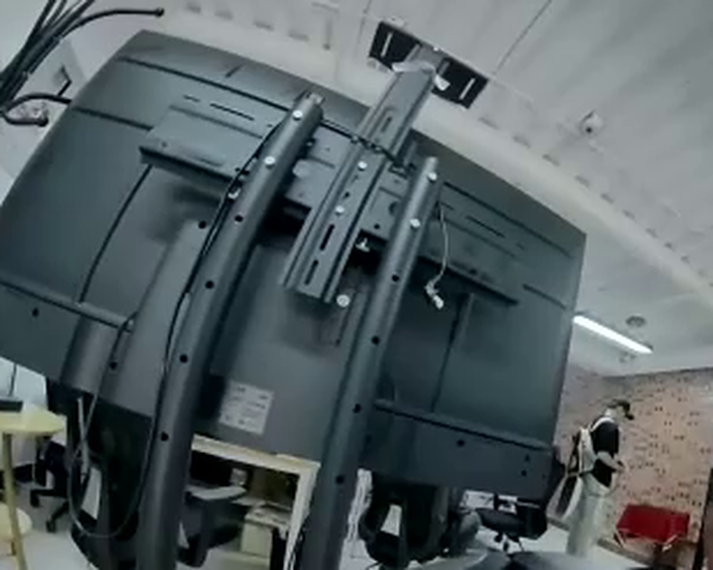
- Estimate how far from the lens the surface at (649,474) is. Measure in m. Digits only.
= 2.428
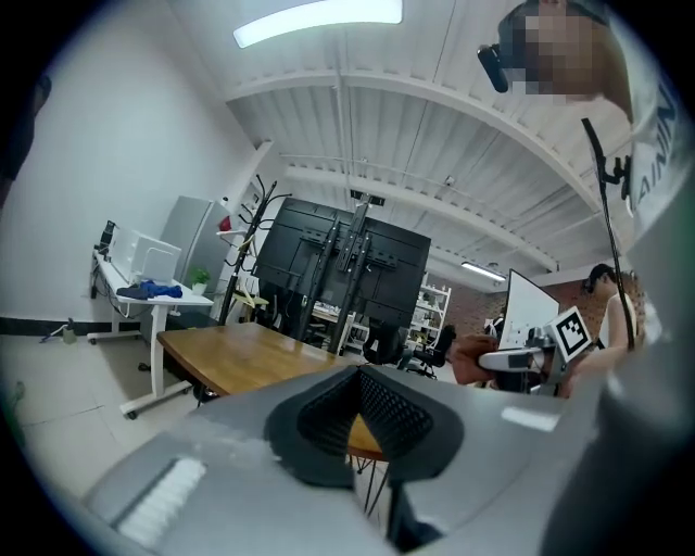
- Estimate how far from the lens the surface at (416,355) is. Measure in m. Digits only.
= 2.816
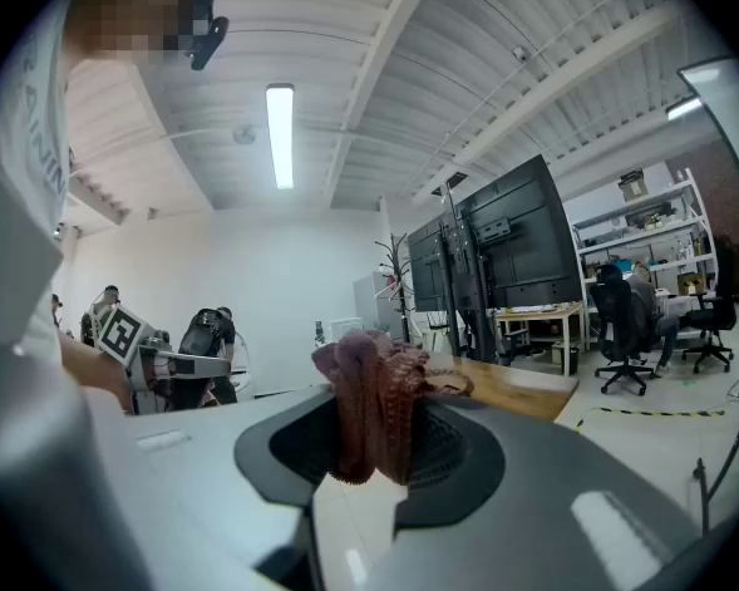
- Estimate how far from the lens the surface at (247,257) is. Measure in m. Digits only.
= 2.269
